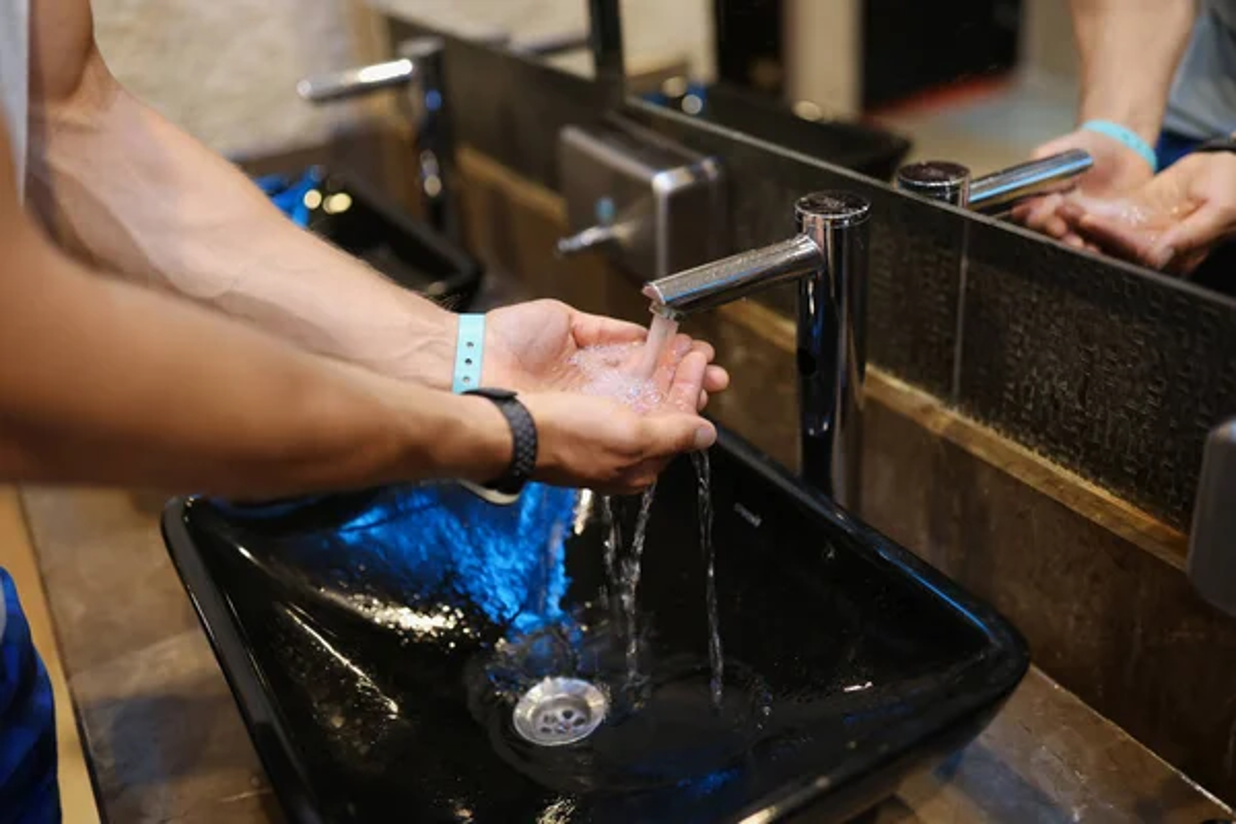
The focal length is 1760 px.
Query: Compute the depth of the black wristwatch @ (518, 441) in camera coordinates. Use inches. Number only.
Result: 44.4
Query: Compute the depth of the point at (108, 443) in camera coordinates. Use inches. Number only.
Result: 37.8
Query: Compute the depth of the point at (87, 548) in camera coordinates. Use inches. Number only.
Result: 64.6
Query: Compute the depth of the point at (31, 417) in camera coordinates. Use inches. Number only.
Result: 37.2
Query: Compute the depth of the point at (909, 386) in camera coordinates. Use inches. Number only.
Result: 57.1
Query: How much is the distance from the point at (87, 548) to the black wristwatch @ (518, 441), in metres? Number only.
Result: 0.679
